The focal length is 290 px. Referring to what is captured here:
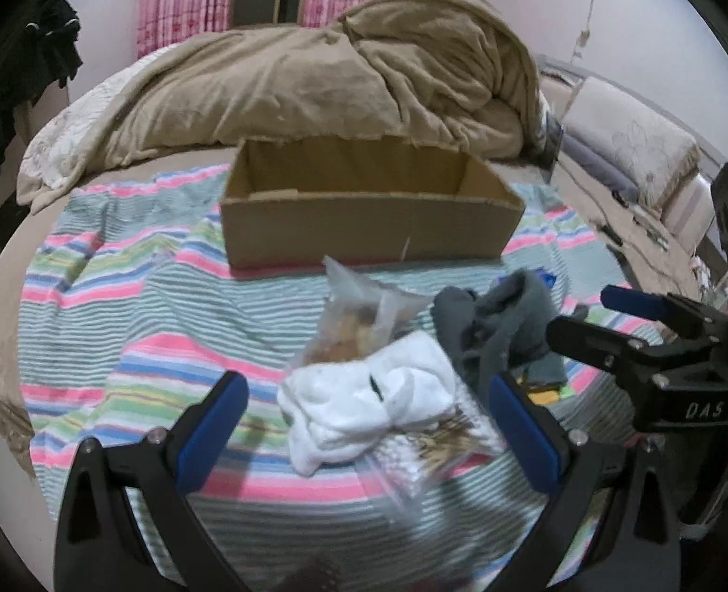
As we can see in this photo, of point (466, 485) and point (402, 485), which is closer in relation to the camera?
point (402, 485)

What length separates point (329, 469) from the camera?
12.6 cm

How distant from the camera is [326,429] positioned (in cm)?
11.6

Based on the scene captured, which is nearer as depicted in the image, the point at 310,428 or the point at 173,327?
the point at 310,428

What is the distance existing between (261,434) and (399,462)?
71 millimetres

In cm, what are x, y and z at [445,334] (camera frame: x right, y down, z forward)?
(5.7, 2.7, 19.8)

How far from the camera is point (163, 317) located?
0.147 m

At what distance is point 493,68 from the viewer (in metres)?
0.419

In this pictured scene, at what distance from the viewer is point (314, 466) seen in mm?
116

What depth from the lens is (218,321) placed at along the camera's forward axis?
0.173 metres

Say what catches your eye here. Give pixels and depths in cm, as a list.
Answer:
- crumpled beige duvet [330, 84]: 39.7 cm
- open cardboard box [368, 225]: 20.7 cm
- grey knitted cloth [500, 320]: 14.5 cm
- white cloth [368, 409]: 12.2 cm

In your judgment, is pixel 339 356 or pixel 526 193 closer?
pixel 339 356

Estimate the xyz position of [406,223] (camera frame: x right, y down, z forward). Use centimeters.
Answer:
(3.2, -5.5, 21.1)

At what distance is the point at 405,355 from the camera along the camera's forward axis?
0.137 metres

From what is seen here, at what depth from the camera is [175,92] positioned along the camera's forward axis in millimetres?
335

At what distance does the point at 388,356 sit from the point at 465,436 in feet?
0.219

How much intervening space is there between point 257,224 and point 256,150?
11.8cm

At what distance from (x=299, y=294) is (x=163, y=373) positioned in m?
0.112
